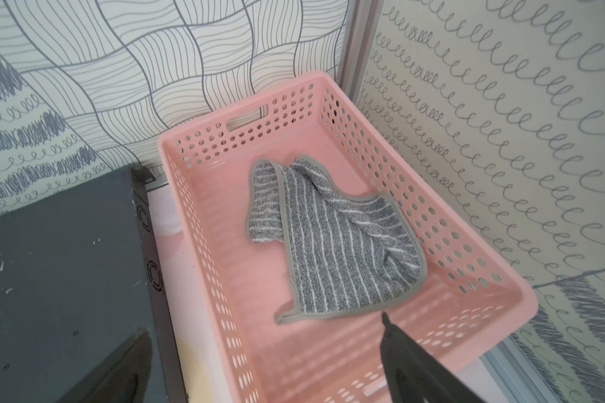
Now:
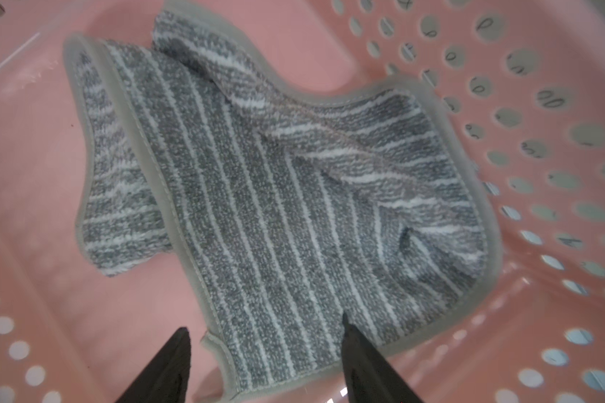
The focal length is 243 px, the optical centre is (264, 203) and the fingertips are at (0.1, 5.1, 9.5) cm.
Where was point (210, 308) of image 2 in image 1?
[292, 268]
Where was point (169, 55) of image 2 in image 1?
[296, 170]
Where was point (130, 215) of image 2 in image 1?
[270, 220]
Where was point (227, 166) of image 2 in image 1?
[309, 212]
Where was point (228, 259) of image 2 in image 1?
[303, 250]
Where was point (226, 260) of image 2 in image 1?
[302, 250]
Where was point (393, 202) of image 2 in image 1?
[377, 234]
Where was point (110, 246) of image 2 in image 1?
[260, 229]
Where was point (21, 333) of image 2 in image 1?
[211, 260]
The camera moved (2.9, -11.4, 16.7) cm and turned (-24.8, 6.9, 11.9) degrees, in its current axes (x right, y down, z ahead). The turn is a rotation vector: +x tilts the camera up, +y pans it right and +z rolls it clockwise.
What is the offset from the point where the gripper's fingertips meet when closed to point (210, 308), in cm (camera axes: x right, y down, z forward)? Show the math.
Match in image 1: (292, 268)
Lens distortion: small
Corrected for the turn = (292, 268) rotated by (24.8, -6.9, -11.9) degrees = (264, 157)
Shift in y = 157 - 308 = -151 px
Pixels from centre = 157 - 203 = -46 px
Depth = (focal length · move down - pixels from centre · move ahead) / shift = (243 · (-11.4) - (-46) · 16.7) / (-151) = (-2770.2 - (-768.2)) / (-151) = -2002 / (-151) = 13.3 cm
Right of the camera ≈ -2.9 cm
Down from the camera ≈ 5.3 cm
Offset = (right, down, depth) - fingertips = (-2.9, 5.3, 13.3) - (0.1, 5.1, 9.5) = (-3.0, 0.2, 3.8) cm
Between the fingers? no
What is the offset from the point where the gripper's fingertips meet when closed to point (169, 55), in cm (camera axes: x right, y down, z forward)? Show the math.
Match in image 1: (296, 170)
Lens distortion: small
Corrected for the turn = (296, 170) rotated by (24.8, -6.9, -11.9) degrees = (248, 45)
Shift in x = 248 - 169 = 79 px
Pixels from centre = 248 - 264 = -16 px
Depth = (focal length · move right - pixels from centre · move ahead) / shift = (243 · 2.9 - (-16) · 16.7) / 79 = (704.7 - (-267.2)) / 79 = 971.9 / 79 = 12.3 cm
Right of the camera ≈ -4.8 cm
Down from the camera ≈ -7.0 cm
Offset = (right, down, depth) - fingertips = (-4.8, -7.0, 12.3) - (0.1, 5.1, 9.5) = (-4.9, -12.1, 2.8) cm
Between the fingers? no
